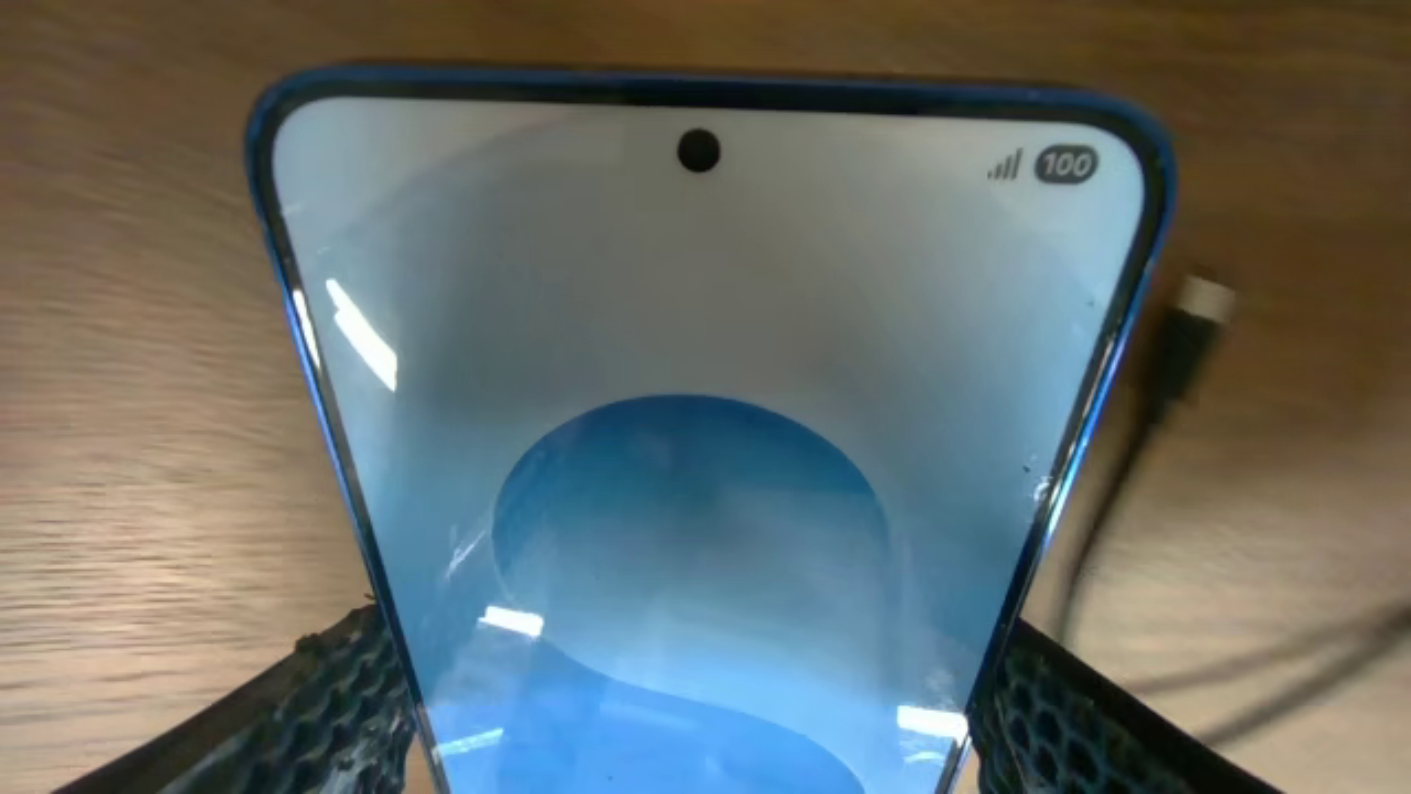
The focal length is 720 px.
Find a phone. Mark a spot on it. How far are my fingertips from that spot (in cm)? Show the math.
Where the fingertips would meet: pixel (699, 652), depth ~ 9.5 cm
Phone: pixel (713, 312), depth ~ 6.4 cm
Ahead = object depth - fingertip depth = 6.4 - 9.5 = -3.1 cm
Right of the fingertips ~ 0.2 cm
Down from the fingertips ~ -4.1 cm
Total distance = sqrt(ahead**2 + right**2 + down**2) = sqrt((-3.1)**2 + 0.2**2 + (-4.1)**2) = 5.1 cm
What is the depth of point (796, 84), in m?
0.055
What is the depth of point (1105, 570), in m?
0.185
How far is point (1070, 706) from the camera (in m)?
0.071
